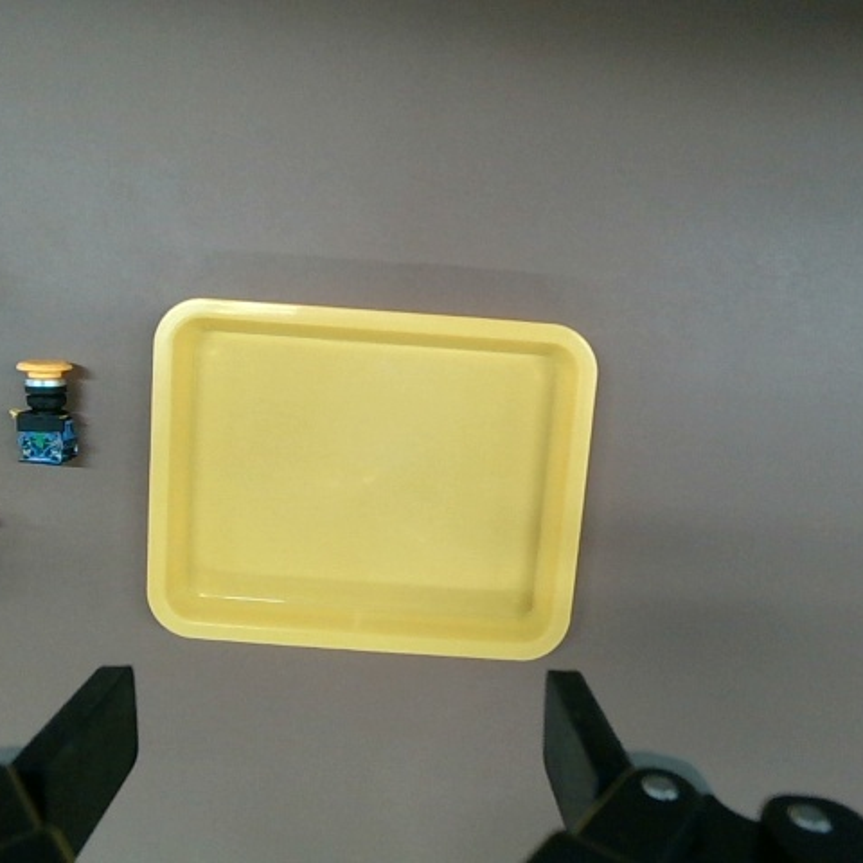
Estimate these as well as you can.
the tray at (371, 477) forward offset from fingertips along the approach axis:
0.397 m.
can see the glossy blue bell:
No.
